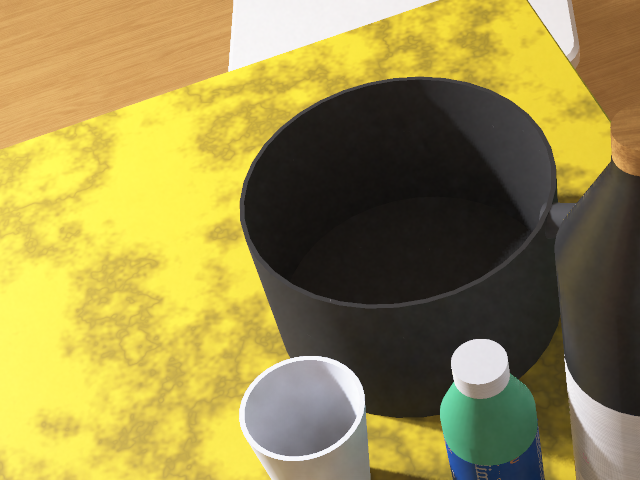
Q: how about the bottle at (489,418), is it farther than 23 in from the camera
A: Yes
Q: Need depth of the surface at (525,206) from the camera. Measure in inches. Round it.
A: 39 in
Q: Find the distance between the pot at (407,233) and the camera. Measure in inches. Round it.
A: 41 in
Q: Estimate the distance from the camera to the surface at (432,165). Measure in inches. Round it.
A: 40 in
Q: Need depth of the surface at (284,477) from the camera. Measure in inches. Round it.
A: 33 in
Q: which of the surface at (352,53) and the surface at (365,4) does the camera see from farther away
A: The surface at (365,4)
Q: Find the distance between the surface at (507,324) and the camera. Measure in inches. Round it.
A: 35 in
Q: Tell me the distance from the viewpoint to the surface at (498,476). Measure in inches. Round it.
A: 31 in
